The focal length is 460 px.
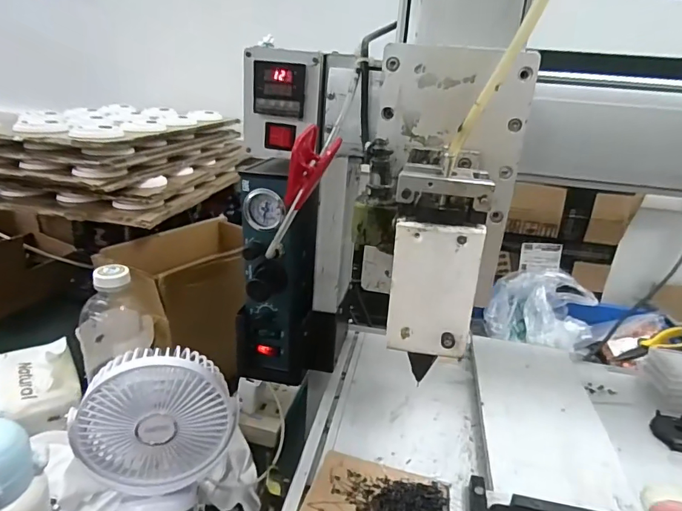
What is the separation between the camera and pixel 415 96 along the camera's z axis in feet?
1.127

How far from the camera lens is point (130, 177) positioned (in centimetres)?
70.0

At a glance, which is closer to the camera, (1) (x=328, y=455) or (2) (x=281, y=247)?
(1) (x=328, y=455)

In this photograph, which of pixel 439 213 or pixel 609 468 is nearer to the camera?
pixel 439 213

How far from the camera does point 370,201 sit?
330 mm

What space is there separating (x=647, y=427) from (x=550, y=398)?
0.107 metres

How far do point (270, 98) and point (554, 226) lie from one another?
664mm

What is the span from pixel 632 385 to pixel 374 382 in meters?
0.316

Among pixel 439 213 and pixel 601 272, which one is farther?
pixel 601 272

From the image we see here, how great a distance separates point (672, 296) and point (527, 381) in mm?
695

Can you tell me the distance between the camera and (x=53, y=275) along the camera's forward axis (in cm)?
91.9

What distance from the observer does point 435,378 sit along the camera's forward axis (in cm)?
55.4

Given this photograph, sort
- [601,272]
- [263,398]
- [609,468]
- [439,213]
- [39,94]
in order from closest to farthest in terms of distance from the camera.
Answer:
[439,213], [609,468], [263,398], [601,272], [39,94]

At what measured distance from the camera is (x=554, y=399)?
0.499 meters

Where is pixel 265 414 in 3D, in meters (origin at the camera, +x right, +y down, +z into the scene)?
(-0.108, 0.227, 0.653)

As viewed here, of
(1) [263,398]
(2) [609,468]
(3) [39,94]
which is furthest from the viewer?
(3) [39,94]

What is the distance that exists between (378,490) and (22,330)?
29.93 inches

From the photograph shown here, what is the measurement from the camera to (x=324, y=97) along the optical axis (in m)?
0.443

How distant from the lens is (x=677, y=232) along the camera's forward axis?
0.916m

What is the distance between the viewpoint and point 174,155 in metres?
0.802

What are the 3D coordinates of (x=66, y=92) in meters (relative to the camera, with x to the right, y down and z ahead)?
(-0.961, -0.569, 1.598)

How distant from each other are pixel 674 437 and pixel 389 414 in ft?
0.978

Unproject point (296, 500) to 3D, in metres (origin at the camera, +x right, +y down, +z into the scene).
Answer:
(-0.038, 0.207, 0.385)
